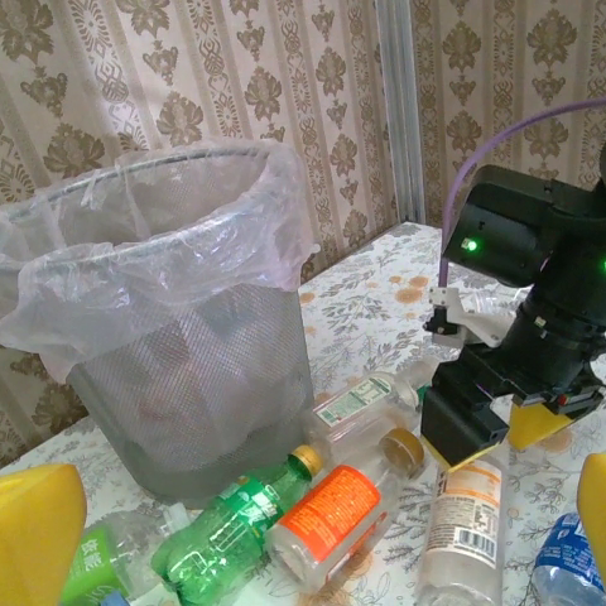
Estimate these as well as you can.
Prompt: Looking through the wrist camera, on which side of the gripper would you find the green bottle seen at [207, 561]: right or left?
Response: left

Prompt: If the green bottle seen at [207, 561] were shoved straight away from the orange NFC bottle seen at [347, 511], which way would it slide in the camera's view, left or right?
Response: left

